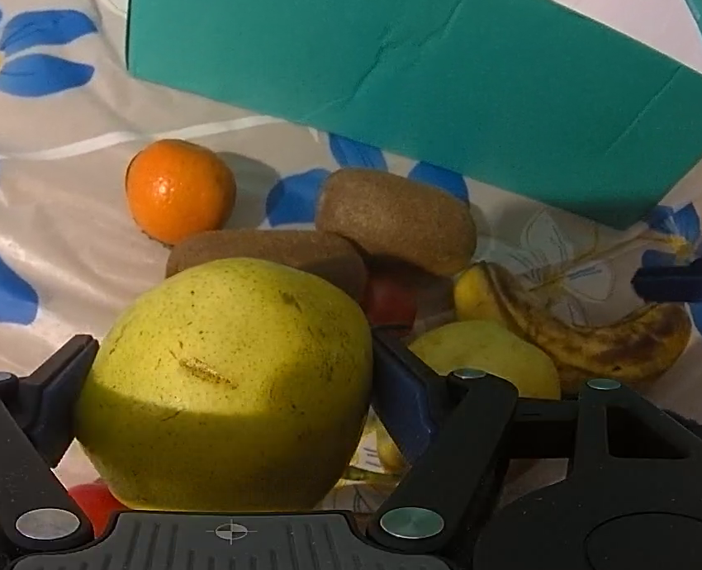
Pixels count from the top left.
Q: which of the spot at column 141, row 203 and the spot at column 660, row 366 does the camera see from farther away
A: the spot at column 660, row 366
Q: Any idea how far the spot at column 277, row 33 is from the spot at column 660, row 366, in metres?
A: 0.220 meters
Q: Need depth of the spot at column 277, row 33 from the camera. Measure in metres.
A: 0.235 meters
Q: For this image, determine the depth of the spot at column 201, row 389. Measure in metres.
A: 0.103 meters
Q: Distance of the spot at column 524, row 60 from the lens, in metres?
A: 0.235 meters
